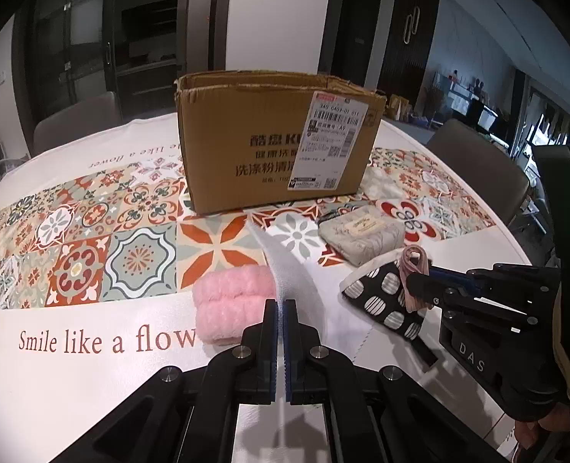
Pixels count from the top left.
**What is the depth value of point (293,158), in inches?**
10.0 inches.

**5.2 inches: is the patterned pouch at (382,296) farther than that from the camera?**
Yes.

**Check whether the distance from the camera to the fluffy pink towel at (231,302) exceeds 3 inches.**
Yes.

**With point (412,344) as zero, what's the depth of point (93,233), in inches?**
2.2 inches.

